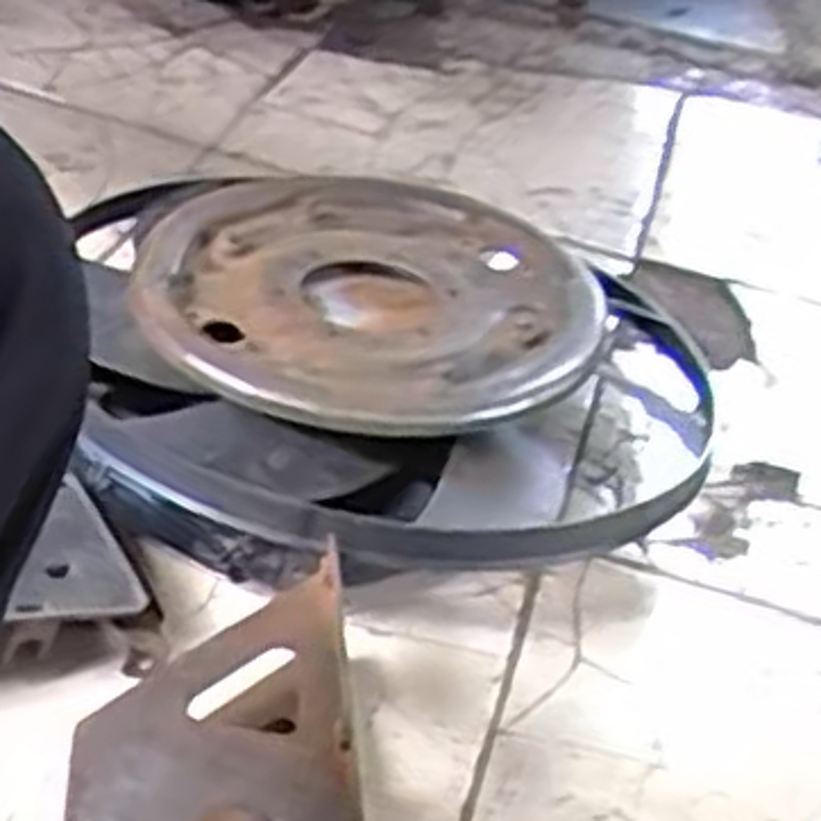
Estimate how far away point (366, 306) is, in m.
0.885
